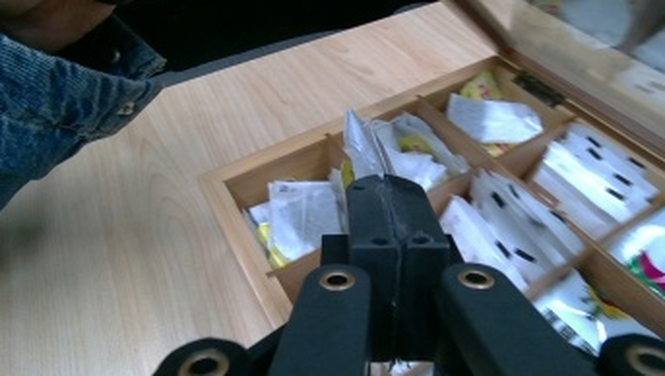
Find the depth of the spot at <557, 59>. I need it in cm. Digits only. 24.0
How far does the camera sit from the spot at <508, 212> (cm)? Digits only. 21.2
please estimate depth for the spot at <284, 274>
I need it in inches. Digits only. 7.9
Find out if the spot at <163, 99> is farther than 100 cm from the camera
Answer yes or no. no
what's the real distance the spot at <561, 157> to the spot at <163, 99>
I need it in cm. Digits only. 34.9
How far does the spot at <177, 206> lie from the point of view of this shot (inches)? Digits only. 12.7
